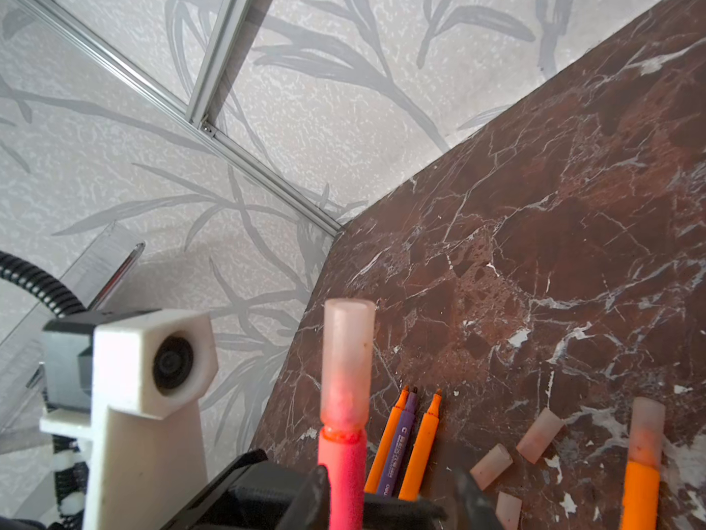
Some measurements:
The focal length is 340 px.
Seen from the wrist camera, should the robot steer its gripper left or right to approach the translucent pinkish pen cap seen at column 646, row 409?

Right

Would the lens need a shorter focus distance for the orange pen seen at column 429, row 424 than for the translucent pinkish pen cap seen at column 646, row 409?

No

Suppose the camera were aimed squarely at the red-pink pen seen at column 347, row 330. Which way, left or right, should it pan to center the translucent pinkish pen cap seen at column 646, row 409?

Right

